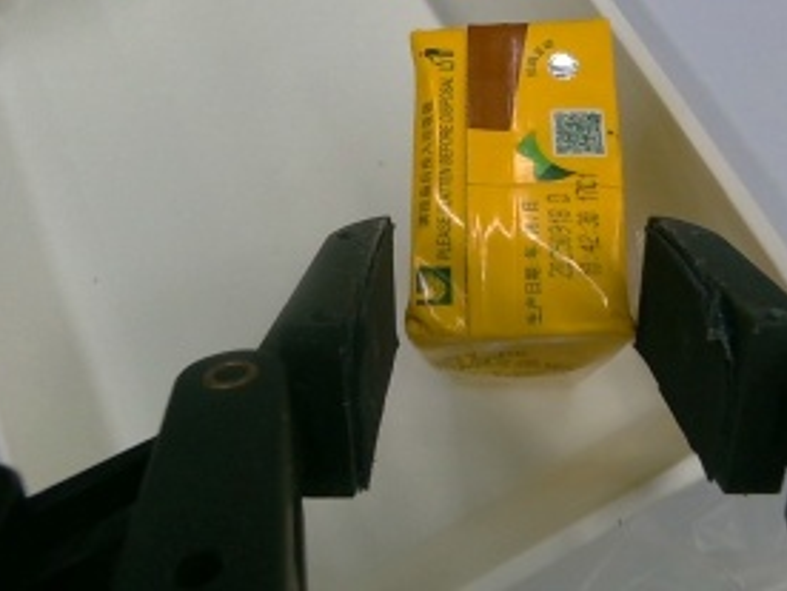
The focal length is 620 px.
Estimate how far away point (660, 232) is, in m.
0.094
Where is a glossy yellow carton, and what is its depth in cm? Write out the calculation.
Location: (517, 192)
Opposite edges: (412, 204), (622, 194)
Span in the image = √((622 - 412)² + (204 - 194)²) = 210 px
True span ≈ 3.8 cm
Depth = focal length × true span / span in the image = 620 × 3.8 / 210 = 11.2 cm
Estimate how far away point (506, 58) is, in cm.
11.8
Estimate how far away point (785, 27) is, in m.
0.243
